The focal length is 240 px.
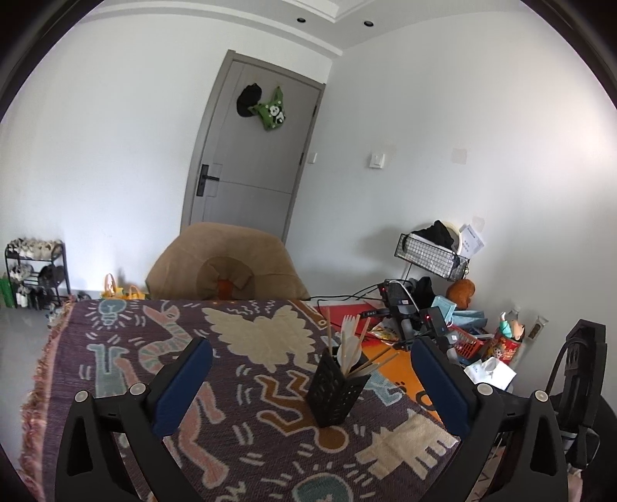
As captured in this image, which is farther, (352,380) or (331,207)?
(331,207)

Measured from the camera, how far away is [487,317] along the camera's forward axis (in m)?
0.663

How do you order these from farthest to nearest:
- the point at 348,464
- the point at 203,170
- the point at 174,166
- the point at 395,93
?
the point at 203,170, the point at 174,166, the point at 395,93, the point at 348,464

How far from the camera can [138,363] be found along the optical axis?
1.056 feet

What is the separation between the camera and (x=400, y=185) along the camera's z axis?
3.392ft

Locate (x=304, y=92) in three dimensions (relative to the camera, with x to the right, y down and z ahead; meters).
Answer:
(-0.046, -1.426, 1.545)

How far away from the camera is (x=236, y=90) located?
1300 mm

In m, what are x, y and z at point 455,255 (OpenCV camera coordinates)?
(0.475, -0.045, 0.677)

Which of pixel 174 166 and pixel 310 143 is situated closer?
pixel 174 166

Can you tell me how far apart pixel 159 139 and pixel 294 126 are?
1038 millimetres

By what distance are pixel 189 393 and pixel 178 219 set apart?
5.686 feet

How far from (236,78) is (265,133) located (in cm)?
51.2

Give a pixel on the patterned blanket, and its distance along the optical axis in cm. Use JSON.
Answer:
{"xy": [162, 347], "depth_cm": 38.6}

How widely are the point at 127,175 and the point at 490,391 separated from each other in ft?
6.085

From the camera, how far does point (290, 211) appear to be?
6.343 feet

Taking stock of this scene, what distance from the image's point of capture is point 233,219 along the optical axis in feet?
5.667

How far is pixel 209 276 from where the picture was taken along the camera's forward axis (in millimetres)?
771

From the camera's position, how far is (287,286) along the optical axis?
0.800 m
